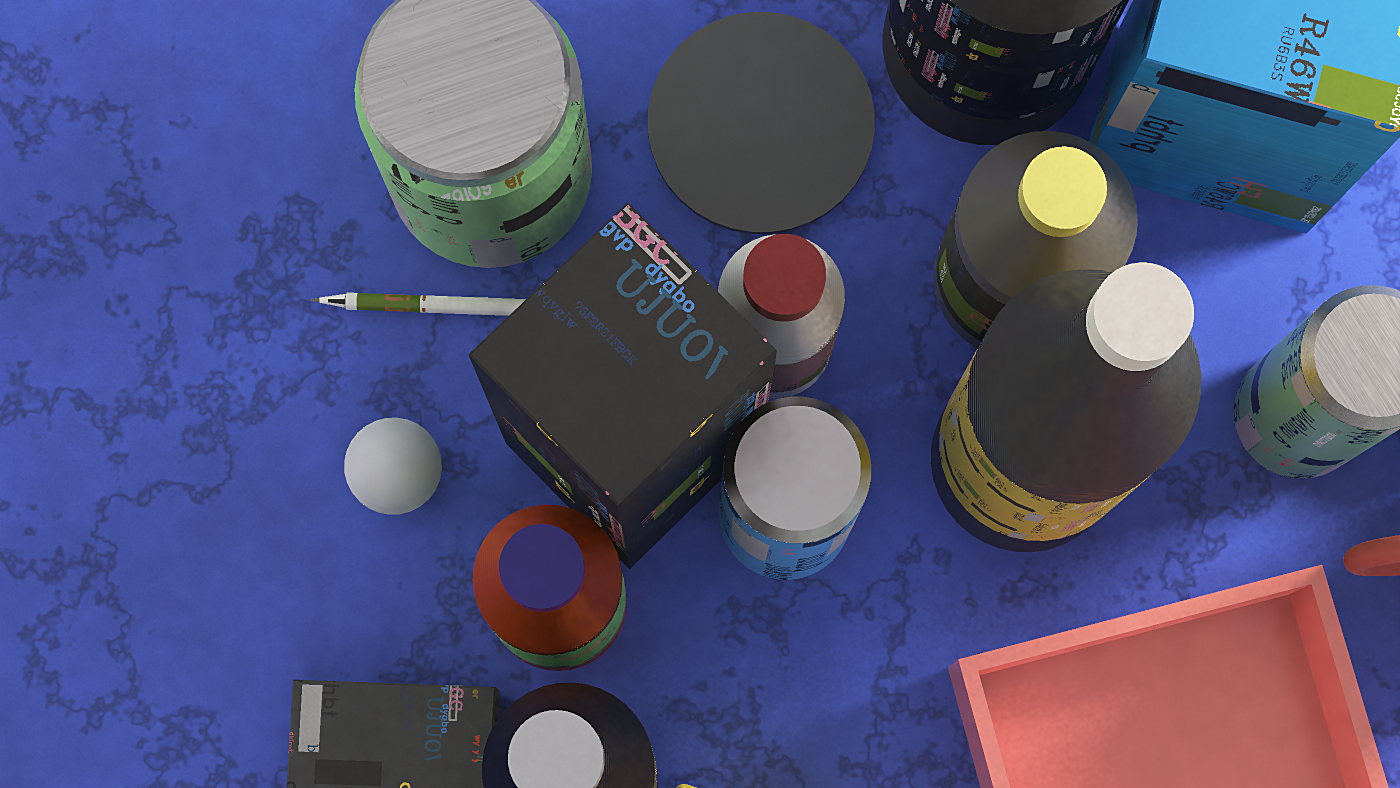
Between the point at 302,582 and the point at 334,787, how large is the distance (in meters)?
0.088

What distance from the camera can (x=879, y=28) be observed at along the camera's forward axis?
1163 millimetres

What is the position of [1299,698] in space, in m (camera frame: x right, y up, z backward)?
(0.238, -0.121, -1.114)

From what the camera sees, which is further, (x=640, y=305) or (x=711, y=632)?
(x=711, y=632)

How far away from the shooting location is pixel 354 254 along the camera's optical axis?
114.5 centimetres

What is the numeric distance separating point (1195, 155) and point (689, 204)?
20.6 cm

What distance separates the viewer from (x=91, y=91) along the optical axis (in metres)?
1.157

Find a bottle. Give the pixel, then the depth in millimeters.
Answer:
(788, 304), 1012 millimeters

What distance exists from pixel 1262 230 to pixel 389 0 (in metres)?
0.373

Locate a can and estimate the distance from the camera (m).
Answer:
[1325, 386], 1.002 m

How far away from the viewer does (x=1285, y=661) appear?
1.116 meters

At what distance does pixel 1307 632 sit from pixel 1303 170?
18.4 cm

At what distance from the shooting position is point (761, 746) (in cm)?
111.2

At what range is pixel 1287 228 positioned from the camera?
1148 mm

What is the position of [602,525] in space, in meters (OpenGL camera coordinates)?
(-0.037, -0.049, -1.054)

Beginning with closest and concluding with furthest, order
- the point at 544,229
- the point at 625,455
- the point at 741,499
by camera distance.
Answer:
1. the point at 625,455
2. the point at 741,499
3. the point at 544,229

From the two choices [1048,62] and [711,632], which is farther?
[711,632]

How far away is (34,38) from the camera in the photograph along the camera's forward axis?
1.160 m

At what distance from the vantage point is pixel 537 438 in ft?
3.213
